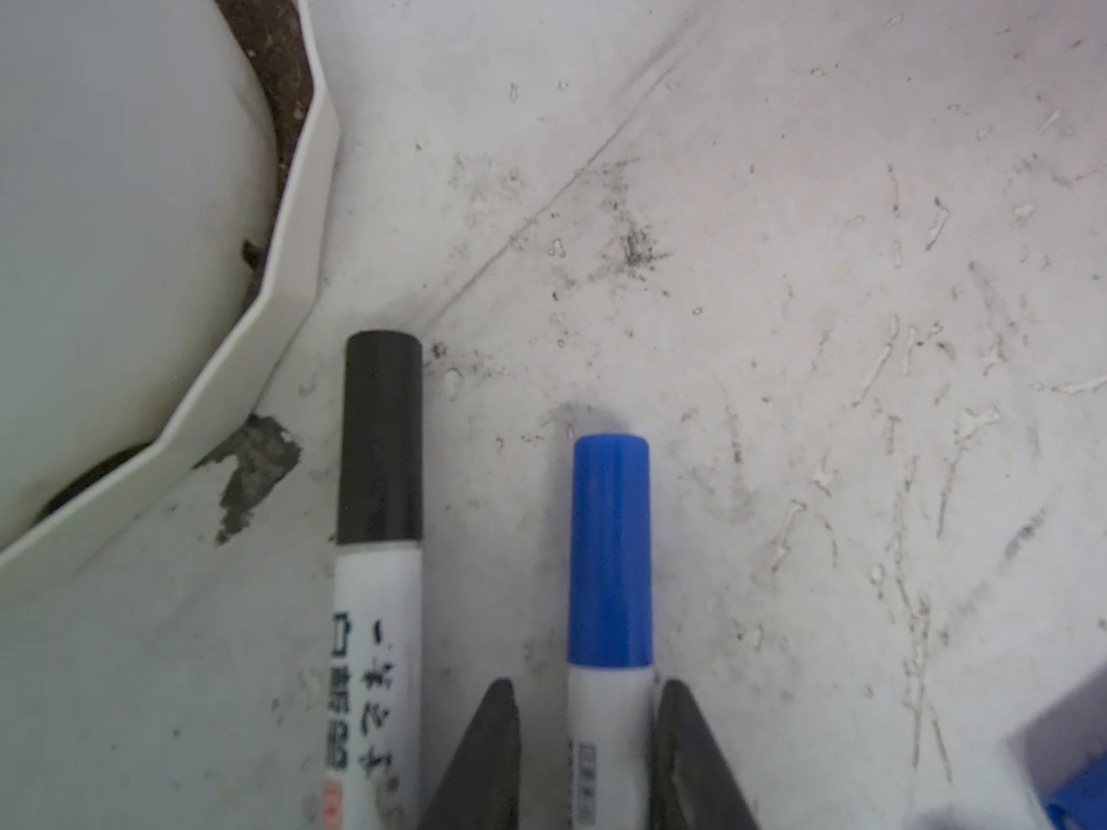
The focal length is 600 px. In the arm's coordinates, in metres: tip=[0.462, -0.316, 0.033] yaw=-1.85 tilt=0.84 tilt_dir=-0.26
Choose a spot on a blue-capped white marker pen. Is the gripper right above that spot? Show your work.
Blue-capped white marker pen: pixel (612, 675)
Going straight down, the gripper lands at: (588, 722)
Offset right in the picture ≈ 0.003 m
Offset up in the picture ≈ 0.006 m
Picture right, in the arm's axes = (cos(yaw), sin(yaw)) = (cos(-1.85), sin(-1.85)) = (-0.276, -0.961)
Picture up, in the arm's axes = (-sin(yaw), cos(yaw)) = (0.961, -0.276)
Move = offset right × picture right + offset up × picture up = 0.003 × (-0.276, -0.961) + 0.006 × (0.961, -0.276) = (0.005, -0.005) m
Target = tip + move = (0.462, -0.316) + (0.005, -0.005) = (0.467, -0.321) m
Distance to move = √(0.005² + (-0.005)²) = 0.007 m
Lined up (within 0.02 m)? 0.007 < 0.02, so yes
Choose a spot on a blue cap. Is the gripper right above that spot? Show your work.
Blue cap: pixel (612, 458)
Going straight down, the gripper lands at: (588, 722)
Offset right in the picture ≈ 0.004 m
Offset up in the picture ≈ 0.038 m
Picture right, in the arm's axes = (cos(yaw), sin(yaw)) = (cos(-1.85), sin(-1.85)) = (-0.276, -0.961)
Picture up, in the arm's axes = (-sin(yaw), cos(yaw)) = (0.961, -0.276)
Move = offset right × picture right + offset up × picture up = 0.004 × (-0.276, -0.961) + 0.038 × (0.961, -0.276) = (0.035, -0.014) m
Target = tip + move = (0.462, -0.316) + (0.035, -0.014) = (0.497, -0.330) m
Distance to move = √(0.035² + (-0.014)²) = 0.038 m
Lined up (within 0.02 m)? 0.038 ≥ 0.02, so no
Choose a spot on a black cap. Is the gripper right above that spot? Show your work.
Black cap: pixel (383, 355)
Going straight down, the gripper lands at: (588, 722)
Offset right in the picture ≈ -0.035 m
Offset up in the picture ≈ 0.054 m
Picture right, in the arm's axes = (cos(yaw), sin(yaw)) = (cos(-1.85), sin(-1.85)) = (-0.276, -0.961)
Picture up, in the arm's axes = (-sin(yaw), cos(yaw)) = (0.961, -0.276)
Move = offset right × picture right + offset up × picture up = -0.035 × (-0.276, -0.961) + 0.054 × (0.961, -0.276) = (0.062, 0.019) m
Target = tip + move = (0.462, -0.316) + (0.062, 0.019) = (0.524, -0.297) m
Distance to move = √(0.062² + 0.019²) = 0.065 m
Lined up (within 0.02 m)? 0.065 ≥ 0.02, so no
